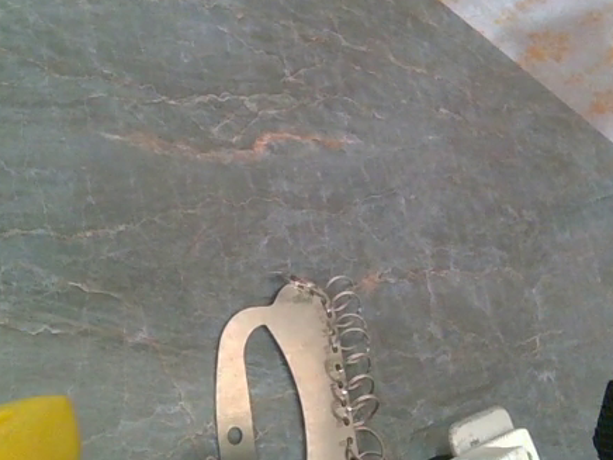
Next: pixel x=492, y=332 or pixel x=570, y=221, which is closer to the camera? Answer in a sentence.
Pixel x=492, y=332 is in front.
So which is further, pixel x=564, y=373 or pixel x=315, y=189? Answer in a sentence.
It's pixel x=564, y=373.
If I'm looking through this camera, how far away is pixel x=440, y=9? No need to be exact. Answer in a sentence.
That's 56 centimeters.
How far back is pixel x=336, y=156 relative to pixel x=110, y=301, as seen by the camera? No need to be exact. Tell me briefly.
About 13 centimeters.
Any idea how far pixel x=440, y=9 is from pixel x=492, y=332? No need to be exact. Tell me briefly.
About 34 centimeters apart.
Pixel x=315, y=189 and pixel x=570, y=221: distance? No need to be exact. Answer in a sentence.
They're about 36 centimeters apart.
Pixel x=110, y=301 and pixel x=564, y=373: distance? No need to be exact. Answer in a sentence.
That's roughly 39 centimeters.
